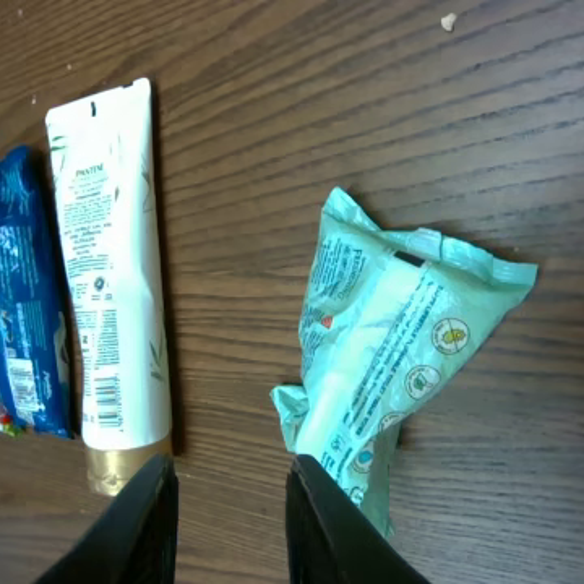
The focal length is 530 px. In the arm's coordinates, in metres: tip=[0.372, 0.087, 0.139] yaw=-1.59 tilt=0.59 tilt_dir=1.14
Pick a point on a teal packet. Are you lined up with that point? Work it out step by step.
Teal packet: pixel (412, 292)
Spot straight below the gripper: (389, 338)
Error right in the image: about 0.005 m
Error up in the image: about 0.016 m
Image right, in the arm's axes = (cos(yaw), sin(yaw)) = (cos(-1.59), sin(-1.59)) = (-0.019, -1.000)
Image up, in the arm's axes = (-sin(yaw), cos(yaw)) = (1.000, -0.019)
Move = error right * image right + error up * image up = 0.005 * (-0.019, -1.000) + 0.016 * (1.000, -0.019) = (0.016, -0.005) m
New position = tip + move = (0.372, 0.087) + (0.016, -0.005) = (0.388, 0.082) m
Length of the move = sqrt(0.016^2 + (-0.005)^2) = 0.017 m
Lined up (within 0.02 m)? 0.017 < 0.02, so yes
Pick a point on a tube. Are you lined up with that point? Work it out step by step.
Tube: pixel (98, 128)
Spot straight below the gripper: (389, 338)
Error right in the image: about -0.170 m
Error up in the image: about 0.081 m
Image right, in the arm's axes = (cos(yaw), sin(yaw)) = (cos(-1.59), sin(-1.59)) = (-0.019, -1.000)
Image up, in the arm's axes = (-sin(yaw), cos(yaw)) = (1.000, -0.019)
Move = error right * image right + error up * image up = -0.170 * (-0.019, -1.000) + 0.081 * (1.000, -0.019) = (0.084, 0.168) m
New position = tip + move = (0.372, 0.087) + (0.084, 0.168) = (0.456, 0.255) m
Length of the move = sqrt(0.084^2 + 0.168^2) = 0.188 m
Lined up (within 0.02 m)? 0.188 >= 0.02, so no
